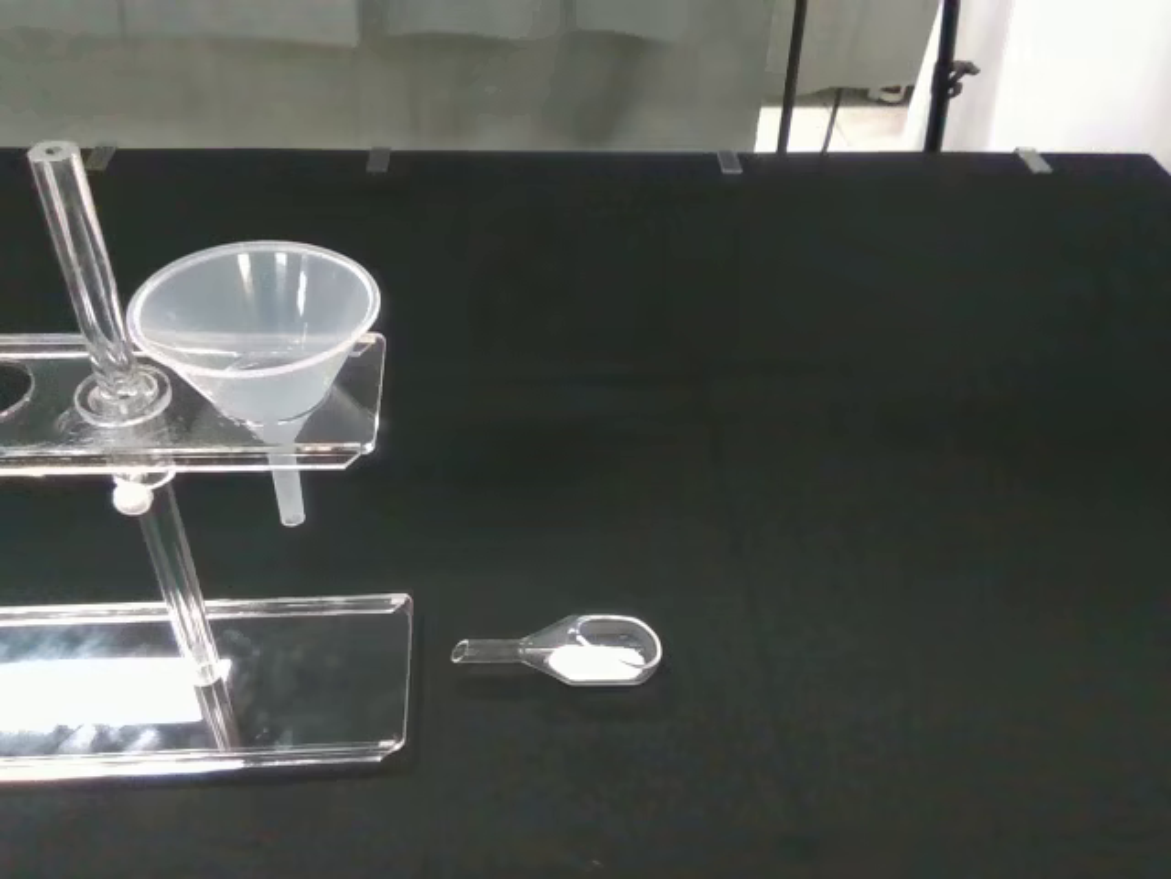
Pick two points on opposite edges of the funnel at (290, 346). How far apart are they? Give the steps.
Real size ≈ 7.6 cm
Edge pixels: (216, 408), (372, 279)
Size in pixels = √((372 - 216)² + (408 - 279)²) = 202 px
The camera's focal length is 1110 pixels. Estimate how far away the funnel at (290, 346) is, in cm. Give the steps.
Depth = focal length · real size / size in pixels = 1110 · 7.6 / 202 = 41.8 cm
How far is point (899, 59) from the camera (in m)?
2.210
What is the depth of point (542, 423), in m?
0.723
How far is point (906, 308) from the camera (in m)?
0.847
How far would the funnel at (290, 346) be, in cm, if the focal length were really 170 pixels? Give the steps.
Depth = focal length · real size / size in pixels = 170 · 7.6 / 202 = 6.4 cm
